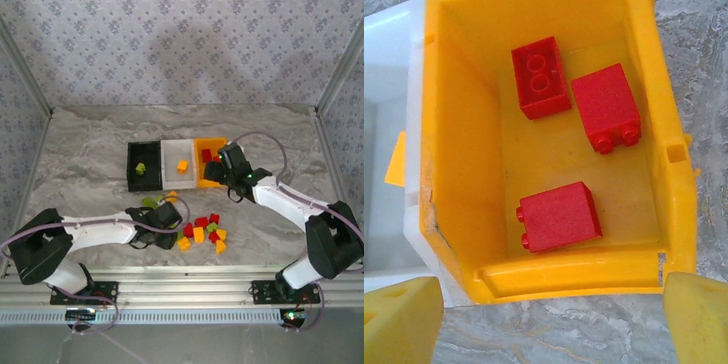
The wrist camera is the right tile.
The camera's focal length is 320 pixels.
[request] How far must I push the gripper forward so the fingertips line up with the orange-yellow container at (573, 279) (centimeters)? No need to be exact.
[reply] 5
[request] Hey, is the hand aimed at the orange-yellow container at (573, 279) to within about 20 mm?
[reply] no
